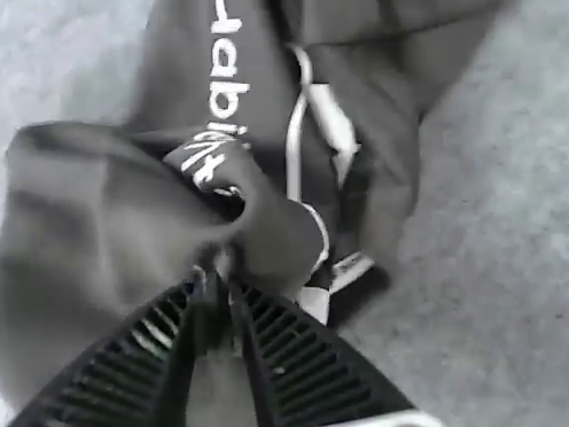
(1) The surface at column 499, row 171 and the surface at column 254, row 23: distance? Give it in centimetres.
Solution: ~11.4 centimetres
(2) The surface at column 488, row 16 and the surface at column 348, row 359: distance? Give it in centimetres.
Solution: ~15.2 centimetres
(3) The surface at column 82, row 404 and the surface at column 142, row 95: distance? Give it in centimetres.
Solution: ~12.5 centimetres
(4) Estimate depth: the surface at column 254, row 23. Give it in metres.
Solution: ~0.165 metres
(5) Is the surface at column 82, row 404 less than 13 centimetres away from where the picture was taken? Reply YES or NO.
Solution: YES
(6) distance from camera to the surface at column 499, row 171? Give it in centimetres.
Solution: ~21.1 centimetres
